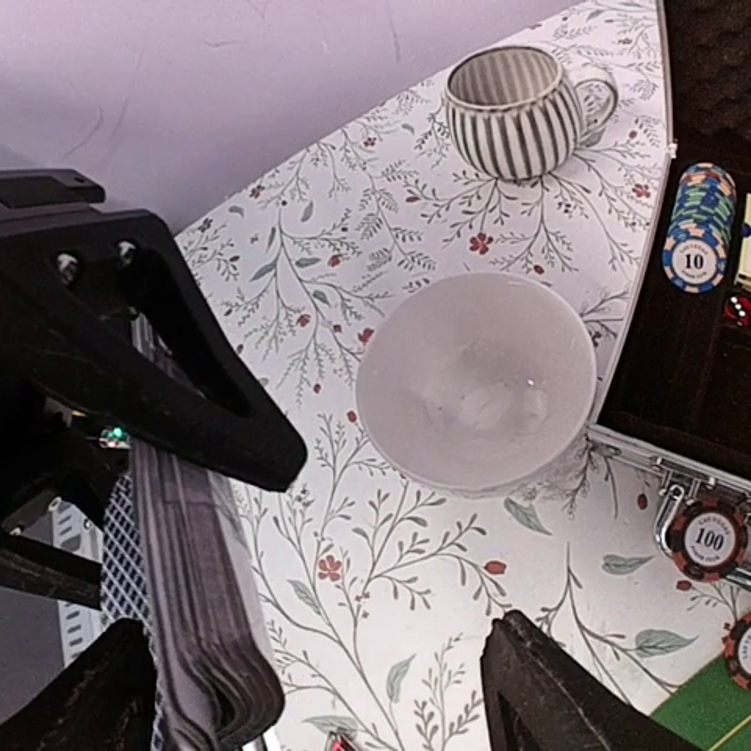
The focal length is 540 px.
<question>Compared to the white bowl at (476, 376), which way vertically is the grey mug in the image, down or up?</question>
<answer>Up.</answer>
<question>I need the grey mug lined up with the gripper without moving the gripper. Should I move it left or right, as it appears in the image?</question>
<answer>Left.</answer>
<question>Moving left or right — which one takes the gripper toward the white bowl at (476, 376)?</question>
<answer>Right.</answer>
